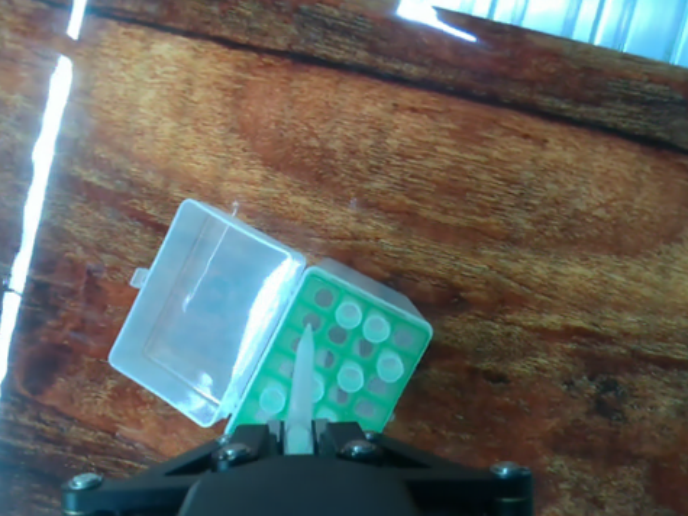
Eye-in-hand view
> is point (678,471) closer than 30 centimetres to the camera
Nope
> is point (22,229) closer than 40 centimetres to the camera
Nope
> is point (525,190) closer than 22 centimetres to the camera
Nope
